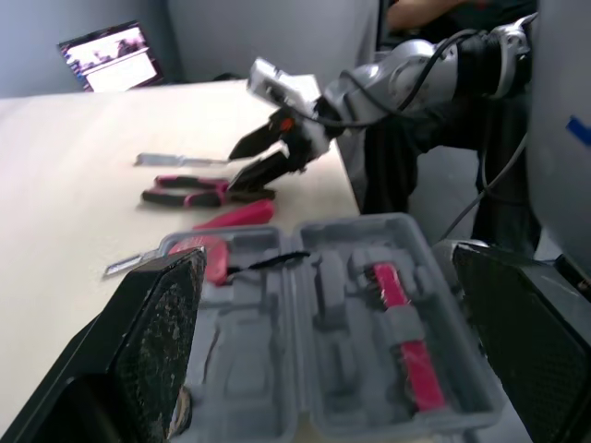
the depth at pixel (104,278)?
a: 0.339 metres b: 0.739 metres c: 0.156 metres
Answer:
a: 0.339 metres
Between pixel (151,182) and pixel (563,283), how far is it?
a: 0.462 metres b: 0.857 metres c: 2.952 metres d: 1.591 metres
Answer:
a: 0.462 metres
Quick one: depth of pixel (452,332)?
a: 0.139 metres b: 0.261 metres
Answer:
b: 0.261 metres
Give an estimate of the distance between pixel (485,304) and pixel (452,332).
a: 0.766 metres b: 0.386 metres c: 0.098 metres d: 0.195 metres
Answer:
d: 0.195 metres
